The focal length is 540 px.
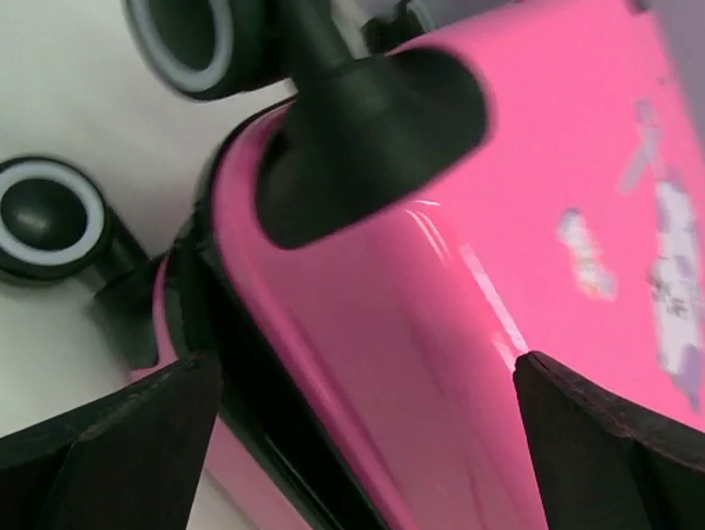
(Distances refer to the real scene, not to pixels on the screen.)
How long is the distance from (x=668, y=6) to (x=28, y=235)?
50.8cm

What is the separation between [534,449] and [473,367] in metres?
0.042

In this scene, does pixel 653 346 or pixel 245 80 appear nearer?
pixel 245 80

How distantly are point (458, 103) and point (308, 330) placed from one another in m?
0.092

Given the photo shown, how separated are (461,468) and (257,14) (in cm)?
15.8

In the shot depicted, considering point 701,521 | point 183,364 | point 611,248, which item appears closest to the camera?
point 701,521

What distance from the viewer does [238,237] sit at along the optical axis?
0.189 meters

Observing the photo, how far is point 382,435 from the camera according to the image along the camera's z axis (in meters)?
0.193

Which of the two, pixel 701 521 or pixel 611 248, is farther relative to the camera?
pixel 611 248

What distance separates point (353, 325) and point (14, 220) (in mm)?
171

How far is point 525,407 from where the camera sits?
0.443ft

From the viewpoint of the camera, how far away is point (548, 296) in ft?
0.629

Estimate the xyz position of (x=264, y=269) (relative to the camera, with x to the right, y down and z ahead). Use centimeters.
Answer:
(-3.0, 0.2, 18.8)

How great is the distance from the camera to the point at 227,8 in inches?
6.33

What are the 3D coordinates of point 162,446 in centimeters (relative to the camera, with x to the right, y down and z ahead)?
(-3.9, 3.7, 11.1)

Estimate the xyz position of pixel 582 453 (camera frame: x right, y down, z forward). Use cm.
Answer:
(4.2, 3.4, 9.4)

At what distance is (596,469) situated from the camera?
87 millimetres

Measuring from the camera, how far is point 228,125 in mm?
379

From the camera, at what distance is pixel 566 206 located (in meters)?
0.217

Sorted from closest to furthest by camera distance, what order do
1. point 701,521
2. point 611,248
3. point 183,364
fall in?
point 701,521
point 183,364
point 611,248

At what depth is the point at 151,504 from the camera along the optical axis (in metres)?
0.106

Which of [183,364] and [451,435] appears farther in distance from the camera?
[451,435]

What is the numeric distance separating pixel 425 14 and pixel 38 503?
502 mm
